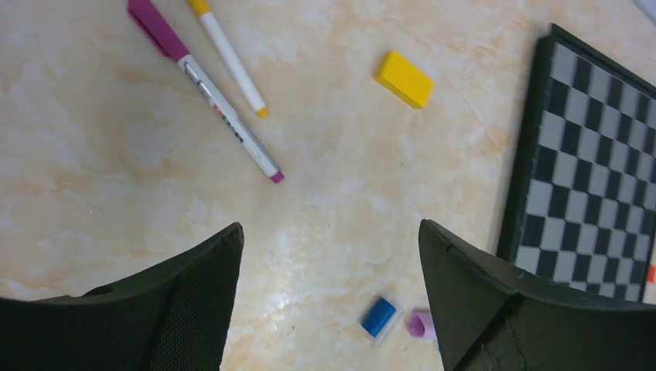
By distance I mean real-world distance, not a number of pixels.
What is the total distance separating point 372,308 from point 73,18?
29.4cm

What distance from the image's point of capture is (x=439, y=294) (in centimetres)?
12.2

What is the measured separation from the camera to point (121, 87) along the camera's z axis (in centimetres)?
20.0

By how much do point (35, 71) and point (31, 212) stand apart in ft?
0.257

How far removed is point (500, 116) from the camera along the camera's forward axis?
0.345 metres

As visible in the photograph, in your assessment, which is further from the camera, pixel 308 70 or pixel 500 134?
pixel 500 134

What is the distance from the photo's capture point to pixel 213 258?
0.107m

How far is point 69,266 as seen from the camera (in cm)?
19.7

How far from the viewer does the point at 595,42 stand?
0.407 metres

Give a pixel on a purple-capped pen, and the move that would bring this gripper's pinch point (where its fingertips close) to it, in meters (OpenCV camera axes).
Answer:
[204, 87], offset (-0.082, -0.082, 0.063)

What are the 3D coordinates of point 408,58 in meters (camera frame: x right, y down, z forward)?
(0.065, -0.110, 0.288)

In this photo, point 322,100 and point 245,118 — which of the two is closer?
point 245,118

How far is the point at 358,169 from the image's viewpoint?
0.277m

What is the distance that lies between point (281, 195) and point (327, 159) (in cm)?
4.7

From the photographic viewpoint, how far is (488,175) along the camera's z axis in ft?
1.132

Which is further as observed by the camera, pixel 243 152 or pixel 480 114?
pixel 480 114

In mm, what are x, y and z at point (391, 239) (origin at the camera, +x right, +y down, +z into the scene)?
(52, 48, 298)

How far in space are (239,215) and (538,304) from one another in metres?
0.203
